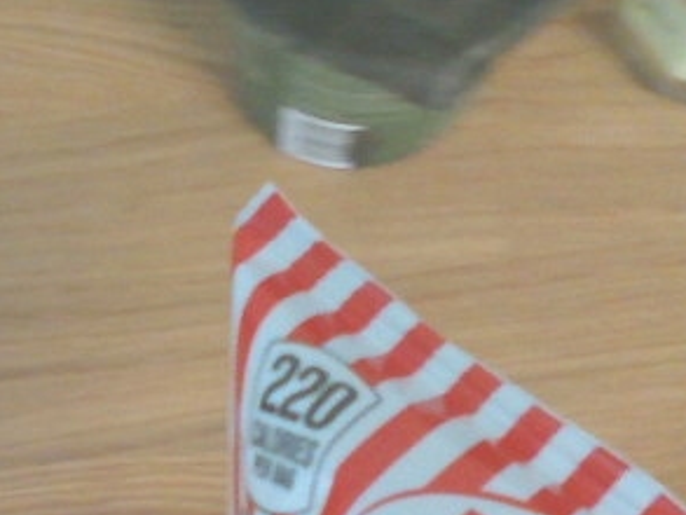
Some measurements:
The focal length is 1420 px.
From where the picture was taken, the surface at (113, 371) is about 35.5cm away.
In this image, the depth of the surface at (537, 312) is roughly 37.0cm.
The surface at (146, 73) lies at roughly 38.5cm from the camera.
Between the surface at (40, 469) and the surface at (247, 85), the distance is 11.0cm.
